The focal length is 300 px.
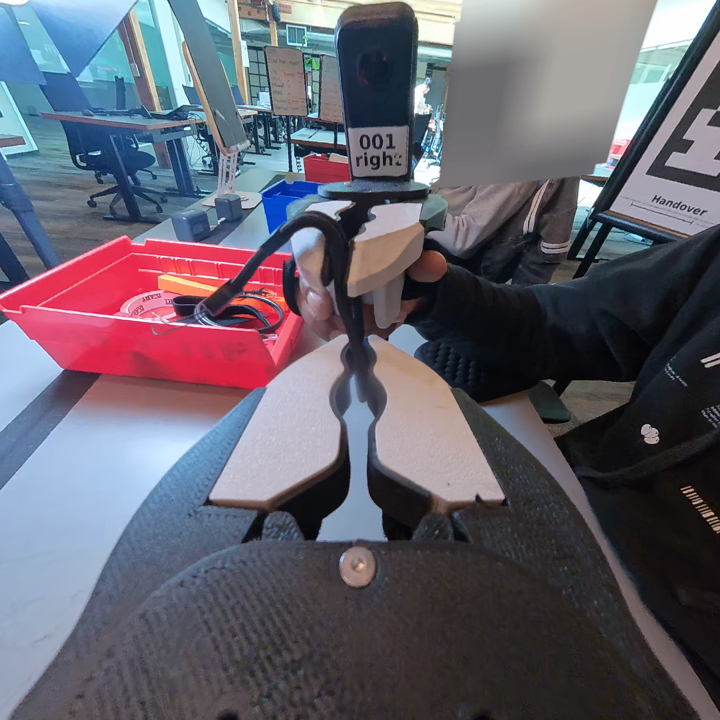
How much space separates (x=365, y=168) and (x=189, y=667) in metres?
0.250

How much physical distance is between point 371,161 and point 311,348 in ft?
0.952

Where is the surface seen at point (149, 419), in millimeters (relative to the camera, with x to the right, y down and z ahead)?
(-237, 67, 339)

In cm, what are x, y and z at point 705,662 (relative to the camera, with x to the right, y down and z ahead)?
(24.0, 21.0, 20.9)

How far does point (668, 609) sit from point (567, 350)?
22.9 centimetres

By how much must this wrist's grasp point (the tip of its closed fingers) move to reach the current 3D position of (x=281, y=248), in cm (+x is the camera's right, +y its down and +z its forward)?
(-19.3, -26.6, 60.1)

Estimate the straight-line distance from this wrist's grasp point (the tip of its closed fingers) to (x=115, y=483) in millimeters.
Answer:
295

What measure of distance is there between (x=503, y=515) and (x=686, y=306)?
0.365 m

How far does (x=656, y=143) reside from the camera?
528 millimetres

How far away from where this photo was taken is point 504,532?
2.30 inches

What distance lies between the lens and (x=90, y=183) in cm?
354.3

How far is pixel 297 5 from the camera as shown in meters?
4.744

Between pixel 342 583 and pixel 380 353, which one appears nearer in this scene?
pixel 342 583

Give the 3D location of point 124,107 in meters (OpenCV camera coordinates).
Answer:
(-2.646, -2.840, 3.397)

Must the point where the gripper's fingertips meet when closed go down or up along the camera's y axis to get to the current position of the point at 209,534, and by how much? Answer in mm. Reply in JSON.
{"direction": "down", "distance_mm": 42}

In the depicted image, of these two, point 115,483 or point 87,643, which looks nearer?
point 87,643

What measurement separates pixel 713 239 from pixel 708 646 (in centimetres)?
32.3

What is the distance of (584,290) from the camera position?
32.7 cm

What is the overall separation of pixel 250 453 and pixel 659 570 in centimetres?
34.6

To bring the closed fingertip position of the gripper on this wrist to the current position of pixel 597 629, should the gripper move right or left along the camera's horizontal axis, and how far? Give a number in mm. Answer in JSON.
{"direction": "right", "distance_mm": 37}

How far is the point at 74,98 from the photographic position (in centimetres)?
255.2

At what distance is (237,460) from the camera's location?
0.235 ft

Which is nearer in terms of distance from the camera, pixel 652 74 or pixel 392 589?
pixel 392 589

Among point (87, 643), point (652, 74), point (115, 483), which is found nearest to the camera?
point (87, 643)

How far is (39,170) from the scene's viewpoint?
381.7cm

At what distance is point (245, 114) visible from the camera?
14.513 ft

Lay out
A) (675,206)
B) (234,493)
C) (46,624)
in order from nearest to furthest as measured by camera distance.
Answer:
(234,493)
(46,624)
(675,206)
